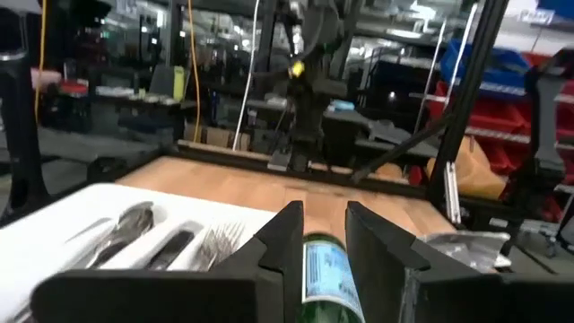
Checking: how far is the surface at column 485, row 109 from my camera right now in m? 2.60 meters
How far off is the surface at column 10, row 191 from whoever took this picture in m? 2.15 meters
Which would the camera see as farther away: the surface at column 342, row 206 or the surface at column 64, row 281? the surface at column 342, row 206
